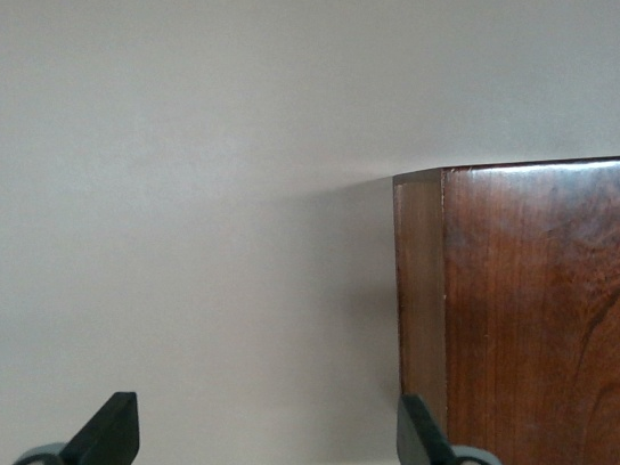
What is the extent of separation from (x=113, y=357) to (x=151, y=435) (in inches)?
5.09

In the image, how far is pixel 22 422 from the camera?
618 mm

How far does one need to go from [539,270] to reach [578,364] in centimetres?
9.6

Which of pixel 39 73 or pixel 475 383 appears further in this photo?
pixel 39 73

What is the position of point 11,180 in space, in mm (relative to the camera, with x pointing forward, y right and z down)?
(590, -408, -71)

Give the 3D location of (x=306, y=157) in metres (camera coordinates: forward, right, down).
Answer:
(0.594, -0.006, -0.099)

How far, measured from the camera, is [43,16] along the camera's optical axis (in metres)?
0.57

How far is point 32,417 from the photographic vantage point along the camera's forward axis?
61.8 cm

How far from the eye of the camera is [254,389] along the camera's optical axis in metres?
0.62

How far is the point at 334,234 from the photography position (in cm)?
60.3

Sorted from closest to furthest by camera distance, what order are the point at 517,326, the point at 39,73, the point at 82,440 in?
the point at 82,440, the point at 517,326, the point at 39,73

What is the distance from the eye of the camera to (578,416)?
1.336ft

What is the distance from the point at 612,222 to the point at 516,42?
0.30 meters

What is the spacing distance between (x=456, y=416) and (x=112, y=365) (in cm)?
46.8

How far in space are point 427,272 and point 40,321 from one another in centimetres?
53.4

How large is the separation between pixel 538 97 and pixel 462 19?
14.2 centimetres

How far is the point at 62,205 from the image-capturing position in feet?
1.95

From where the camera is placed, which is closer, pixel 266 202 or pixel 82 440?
pixel 82 440

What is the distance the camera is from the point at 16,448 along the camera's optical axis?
2.038ft

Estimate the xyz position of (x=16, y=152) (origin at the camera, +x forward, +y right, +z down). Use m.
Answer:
(0.587, -0.399, -0.109)

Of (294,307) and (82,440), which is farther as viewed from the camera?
(294,307)

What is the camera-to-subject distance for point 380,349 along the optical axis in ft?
2.02

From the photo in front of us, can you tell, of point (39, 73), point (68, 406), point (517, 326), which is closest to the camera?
point (517, 326)
